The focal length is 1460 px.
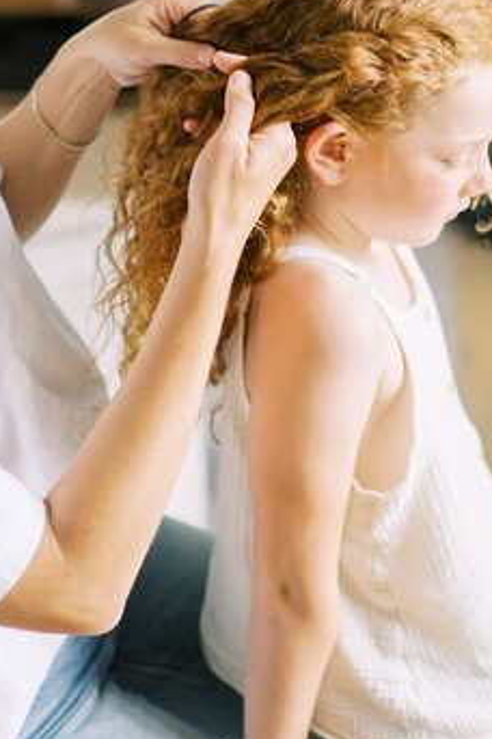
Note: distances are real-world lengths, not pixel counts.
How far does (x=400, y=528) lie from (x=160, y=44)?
39 centimetres

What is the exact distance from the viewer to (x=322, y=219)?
1036mm

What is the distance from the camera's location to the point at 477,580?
3.51 ft

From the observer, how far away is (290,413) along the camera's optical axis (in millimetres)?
969

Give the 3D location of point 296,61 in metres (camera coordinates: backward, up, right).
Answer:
(-0.97, 0.20, 0.03)

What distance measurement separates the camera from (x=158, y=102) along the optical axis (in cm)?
107

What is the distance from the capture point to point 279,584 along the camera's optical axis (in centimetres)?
100

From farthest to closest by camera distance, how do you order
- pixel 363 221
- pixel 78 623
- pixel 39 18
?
pixel 39 18
pixel 363 221
pixel 78 623

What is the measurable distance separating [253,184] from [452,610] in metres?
0.37

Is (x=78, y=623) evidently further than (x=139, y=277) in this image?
No

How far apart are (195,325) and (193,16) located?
12.3 inches

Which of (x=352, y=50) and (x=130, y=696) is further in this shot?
(x=130, y=696)

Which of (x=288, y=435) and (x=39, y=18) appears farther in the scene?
(x=39, y=18)

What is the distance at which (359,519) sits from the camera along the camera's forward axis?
3.40 ft

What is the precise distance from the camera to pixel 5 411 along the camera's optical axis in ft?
3.27

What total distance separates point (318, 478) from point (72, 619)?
0.65 feet

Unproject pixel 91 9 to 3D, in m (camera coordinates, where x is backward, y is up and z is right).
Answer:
(-4.72, 1.16, -0.50)

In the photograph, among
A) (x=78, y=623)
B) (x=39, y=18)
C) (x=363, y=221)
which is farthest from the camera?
(x=39, y=18)

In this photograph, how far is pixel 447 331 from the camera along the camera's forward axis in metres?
3.10

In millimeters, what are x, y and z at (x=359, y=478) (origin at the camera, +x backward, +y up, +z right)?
(-1039, -78, 81)

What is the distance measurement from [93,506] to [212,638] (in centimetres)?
36

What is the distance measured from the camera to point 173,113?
105 centimetres

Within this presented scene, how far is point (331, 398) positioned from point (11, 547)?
24cm
